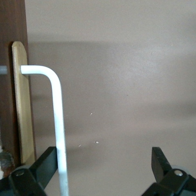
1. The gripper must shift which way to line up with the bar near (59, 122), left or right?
Left.
